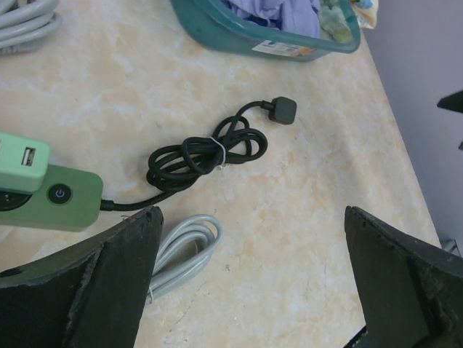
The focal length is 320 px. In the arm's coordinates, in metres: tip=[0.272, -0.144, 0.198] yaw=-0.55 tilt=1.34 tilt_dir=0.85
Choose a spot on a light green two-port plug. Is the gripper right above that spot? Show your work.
Light green two-port plug: at (6, 161)
Where the gripper would land: (128, 259)
Error right in the image ~ -0.104 m
Error up in the image ~ 0.037 m
Image right, in the arm's axes = (cos(yaw), sin(yaw)) = (cos(-0.55), sin(-0.55)) = (0.853, -0.523)
Image up, in the arm's axes = (-sin(yaw), cos(yaw)) = (0.523, 0.853)
Move = error right * image right + error up * image up = -0.104 * (0.853, -0.523) + 0.037 * (0.523, 0.853) = (-0.069, 0.086) m
New position = tip + move = (0.272, -0.144) + (-0.069, 0.086) = (0.203, -0.058) m
Distance to move = sqrt((-0.069)**2 + 0.086**2) = 0.110 m
Lined up (within 0.02 m)? 0.110 >= 0.02, so no
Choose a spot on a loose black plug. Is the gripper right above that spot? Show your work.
Loose black plug: at (282, 109)
Where the gripper would land: (128, 259)
Error right in the image ~ 0.165 m
Error up in the image ~ 0.214 m
Image right, in the arm's axes = (cos(yaw), sin(yaw)) = (cos(-0.55), sin(-0.55)) = (0.853, -0.523)
Image up, in the arm's axes = (-sin(yaw), cos(yaw)) = (0.523, 0.853)
Move = error right * image right + error up * image up = 0.165 * (0.853, -0.523) + 0.214 * (0.523, 0.853) = (0.253, 0.096) m
New position = tip + move = (0.272, -0.144) + (0.253, 0.096) = (0.525, -0.048) m
Distance to move = sqrt(0.253**2 + 0.096**2) = 0.271 m
Lined up (within 0.02 m)? 0.271 >= 0.02, so no
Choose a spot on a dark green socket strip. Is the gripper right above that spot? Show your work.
Dark green socket strip: at (26, 199)
Where the gripper would land: (128, 259)
Error right in the image ~ -0.090 m
Error up in the image ~ 0.029 m
Image right, in the arm's axes = (cos(yaw), sin(yaw)) = (cos(-0.55), sin(-0.55)) = (0.853, -0.523)
Image up, in the arm's axes = (-sin(yaw), cos(yaw)) = (0.523, 0.853)
Move = error right * image right + error up * image up = -0.090 * (0.853, -0.523) + 0.029 * (0.523, 0.853) = (-0.062, 0.072) m
New position = tip + move = (0.272, -0.144) + (-0.062, 0.072) = (0.210, -0.072) m
Distance to move = sqrt((-0.062)**2 + 0.072**2) = 0.095 m
Lined up (within 0.02 m)? 0.095 >= 0.02, so no
